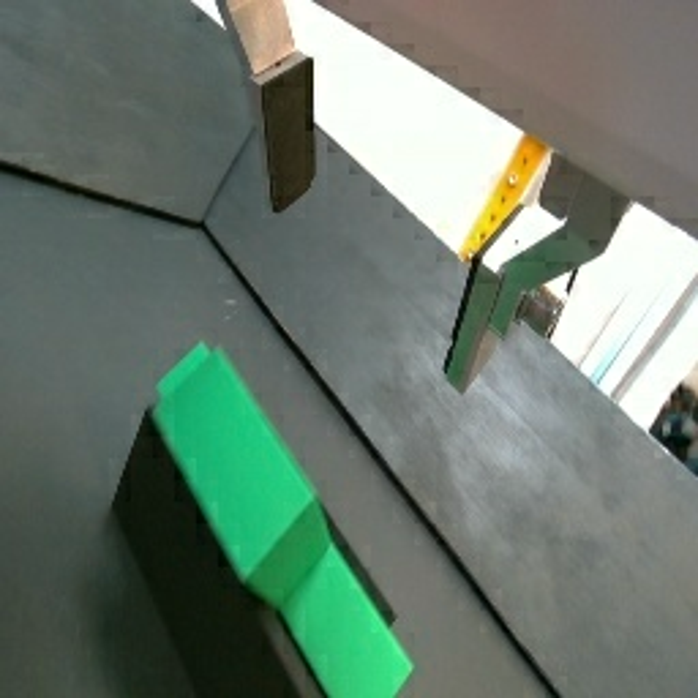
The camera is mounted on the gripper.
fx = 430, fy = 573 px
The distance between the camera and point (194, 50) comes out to 0.505 meters.
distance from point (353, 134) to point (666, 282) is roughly 0.426 meters
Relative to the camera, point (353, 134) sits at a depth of 0.644 meters.
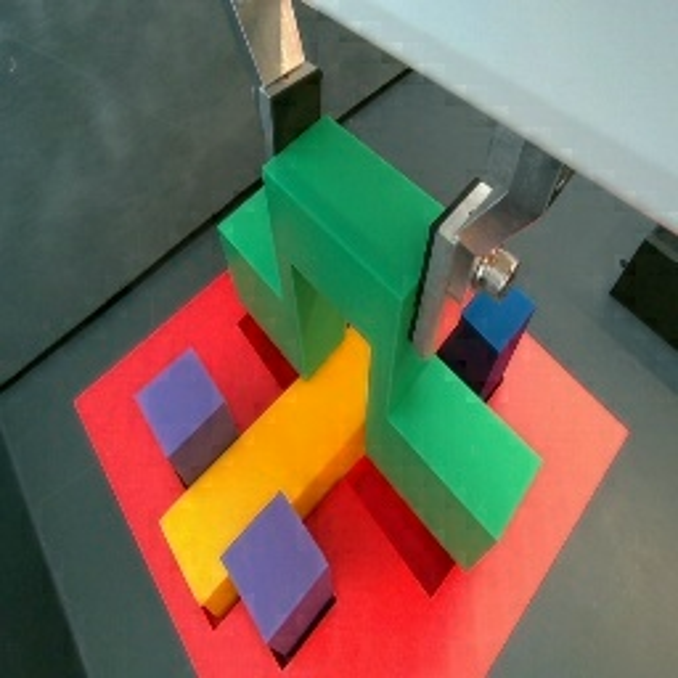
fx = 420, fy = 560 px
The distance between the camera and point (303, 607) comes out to 0.161 meters.
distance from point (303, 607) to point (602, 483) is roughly 0.222 meters
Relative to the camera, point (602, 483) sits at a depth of 0.273 meters.
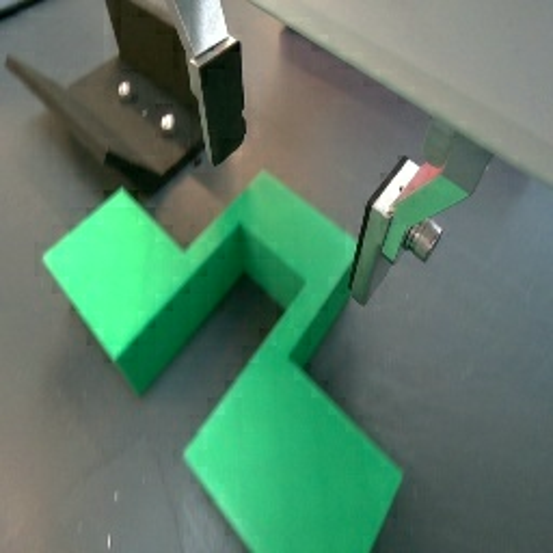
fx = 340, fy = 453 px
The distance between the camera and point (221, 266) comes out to 0.166 meters.
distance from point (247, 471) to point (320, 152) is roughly 0.169 meters
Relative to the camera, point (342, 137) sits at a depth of 0.238 meters.
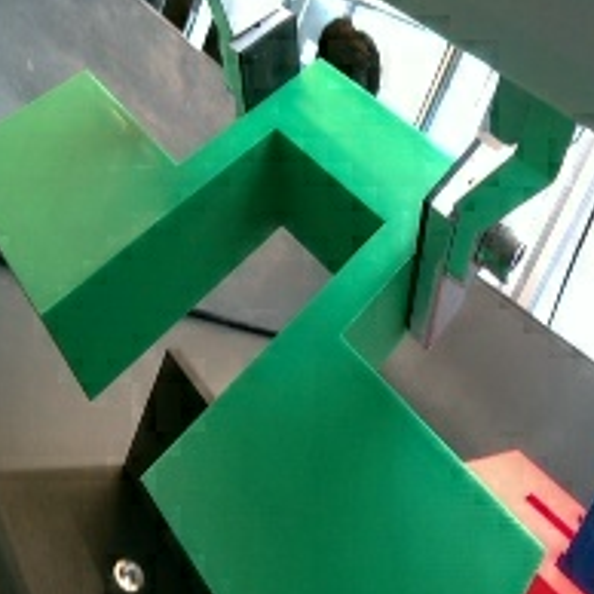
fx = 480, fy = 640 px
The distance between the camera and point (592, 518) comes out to 0.225 meters.
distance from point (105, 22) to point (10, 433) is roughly 0.284 meters
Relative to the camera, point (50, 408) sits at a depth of 0.208 meters.
